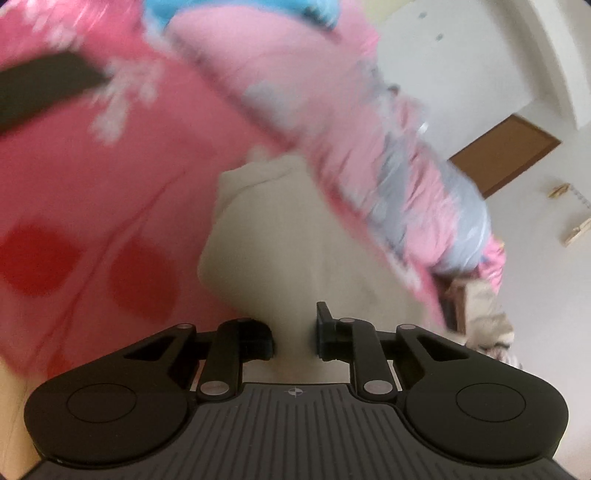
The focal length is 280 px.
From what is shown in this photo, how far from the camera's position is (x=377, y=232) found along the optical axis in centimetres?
56.3

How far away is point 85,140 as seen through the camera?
13.7 centimetres

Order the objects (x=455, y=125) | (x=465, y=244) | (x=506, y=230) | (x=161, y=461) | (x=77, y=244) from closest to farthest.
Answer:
(x=161, y=461) → (x=77, y=244) → (x=465, y=244) → (x=506, y=230) → (x=455, y=125)

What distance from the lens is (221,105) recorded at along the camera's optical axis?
32.5 cm

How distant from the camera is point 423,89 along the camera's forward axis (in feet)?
7.195

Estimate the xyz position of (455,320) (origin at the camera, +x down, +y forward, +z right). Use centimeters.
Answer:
(21.6, 68.2, 45.5)

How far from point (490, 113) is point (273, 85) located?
3.044 m

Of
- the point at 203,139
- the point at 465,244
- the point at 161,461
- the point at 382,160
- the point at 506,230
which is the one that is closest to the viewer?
the point at 161,461

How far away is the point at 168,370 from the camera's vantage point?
63 millimetres

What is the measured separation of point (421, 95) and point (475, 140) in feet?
2.704

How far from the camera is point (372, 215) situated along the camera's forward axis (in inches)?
21.06

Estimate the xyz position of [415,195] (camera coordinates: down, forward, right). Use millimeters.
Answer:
(-113, 592, 275)

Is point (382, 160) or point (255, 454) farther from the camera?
point (382, 160)

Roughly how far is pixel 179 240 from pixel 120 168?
66 mm

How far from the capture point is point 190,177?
206 millimetres

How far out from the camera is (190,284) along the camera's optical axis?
0.520ft

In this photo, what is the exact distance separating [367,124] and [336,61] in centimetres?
13.0

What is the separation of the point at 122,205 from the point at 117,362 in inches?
4.51

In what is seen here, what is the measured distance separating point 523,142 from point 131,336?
3.018m

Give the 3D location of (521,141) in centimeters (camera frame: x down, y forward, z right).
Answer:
(-100.1, 187.7, 216.6)

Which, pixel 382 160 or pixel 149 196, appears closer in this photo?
pixel 149 196

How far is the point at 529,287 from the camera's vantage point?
1.296m

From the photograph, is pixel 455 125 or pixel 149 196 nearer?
pixel 149 196
